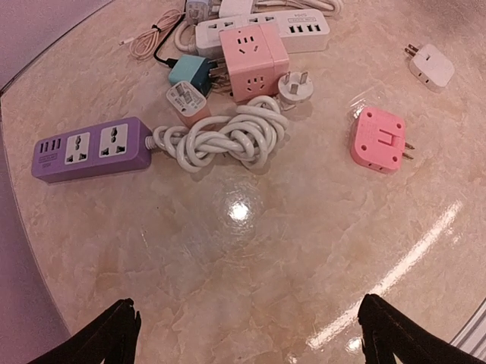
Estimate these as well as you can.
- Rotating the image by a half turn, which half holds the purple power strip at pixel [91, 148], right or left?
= right
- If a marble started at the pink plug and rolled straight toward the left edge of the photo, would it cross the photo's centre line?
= yes
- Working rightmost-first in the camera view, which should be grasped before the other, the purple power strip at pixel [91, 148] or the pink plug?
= the pink plug
